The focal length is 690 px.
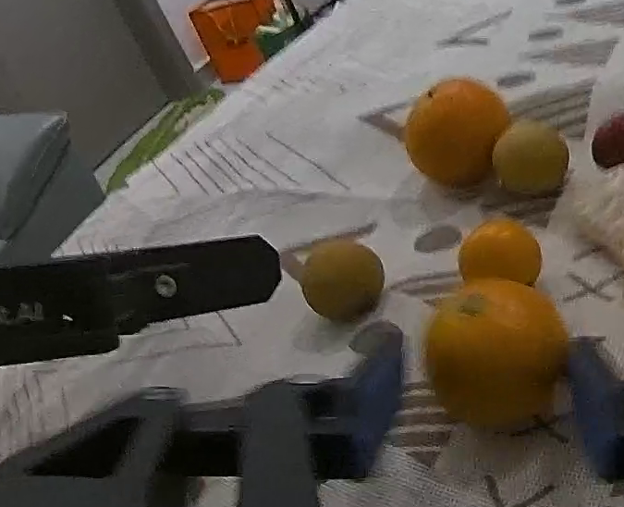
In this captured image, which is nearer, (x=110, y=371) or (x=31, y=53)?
(x=110, y=371)

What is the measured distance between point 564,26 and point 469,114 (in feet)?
0.38

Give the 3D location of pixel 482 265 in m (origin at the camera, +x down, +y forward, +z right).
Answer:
(0.004, 0.198, 0.050)

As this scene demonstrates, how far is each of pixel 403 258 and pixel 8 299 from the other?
0.476 feet

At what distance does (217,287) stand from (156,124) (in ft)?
9.08

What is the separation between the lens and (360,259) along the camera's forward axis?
0.743 feet

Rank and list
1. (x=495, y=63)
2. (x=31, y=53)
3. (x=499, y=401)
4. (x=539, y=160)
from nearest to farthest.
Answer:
(x=499, y=401) → (x=539, y=160) → (x=495, y=63) → (x=31, y=53)

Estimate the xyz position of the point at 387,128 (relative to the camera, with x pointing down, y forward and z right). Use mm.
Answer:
(-57, 310, 34)

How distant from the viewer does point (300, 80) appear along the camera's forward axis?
41.2 centimetres

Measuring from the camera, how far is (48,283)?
14.4 cm

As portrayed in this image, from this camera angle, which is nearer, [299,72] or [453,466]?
[453,466]

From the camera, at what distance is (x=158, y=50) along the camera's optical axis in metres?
2.77

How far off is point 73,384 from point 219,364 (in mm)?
76

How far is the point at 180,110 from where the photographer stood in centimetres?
279.8

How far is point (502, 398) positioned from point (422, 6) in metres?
0.36

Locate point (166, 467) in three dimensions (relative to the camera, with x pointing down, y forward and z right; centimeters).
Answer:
(2.7, 8.3, -1.9)

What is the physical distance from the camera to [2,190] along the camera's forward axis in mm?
1453

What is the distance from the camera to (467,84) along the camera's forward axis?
251mm

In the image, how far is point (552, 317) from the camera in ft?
0.44

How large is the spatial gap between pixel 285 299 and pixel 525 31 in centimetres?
18.7

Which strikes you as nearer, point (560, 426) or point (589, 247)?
point (560, 426)

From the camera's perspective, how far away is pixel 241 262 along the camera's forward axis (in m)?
0.18

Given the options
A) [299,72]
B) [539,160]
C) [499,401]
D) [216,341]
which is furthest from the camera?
[299,72]
